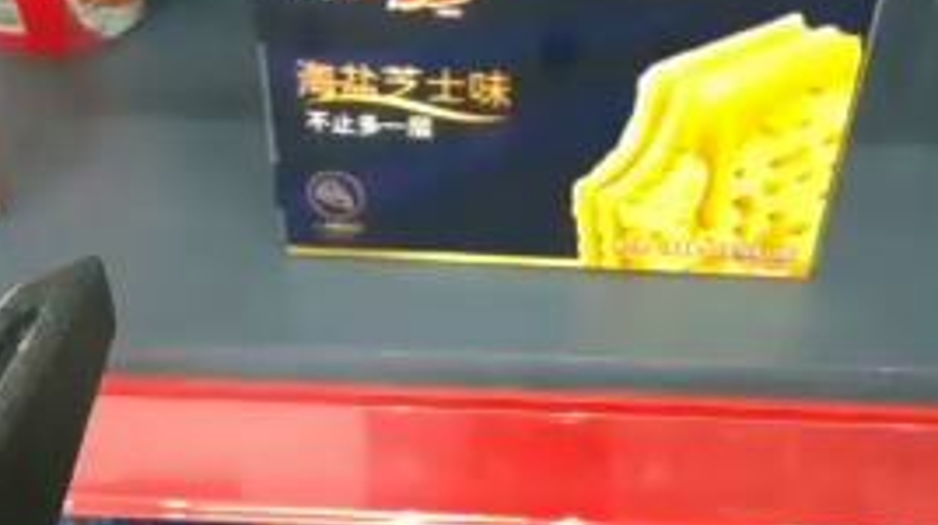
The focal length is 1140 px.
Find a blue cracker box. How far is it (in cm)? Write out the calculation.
Position in the image: (561, 50)
Edges: (260, 58), (858, 88)
Apparent size = √((858 - 260)² + (88 - 58)²) = 599 px
Actual size ≈ 14.6 cm
Depth = focal length · actual size / apparent size = 1140 · 14.6 / 599 = 27.8 cm
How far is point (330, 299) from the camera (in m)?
0.302
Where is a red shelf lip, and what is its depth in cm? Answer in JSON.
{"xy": [250, 453], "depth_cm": 28.6}
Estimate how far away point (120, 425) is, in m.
0.283
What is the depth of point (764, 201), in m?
0.292
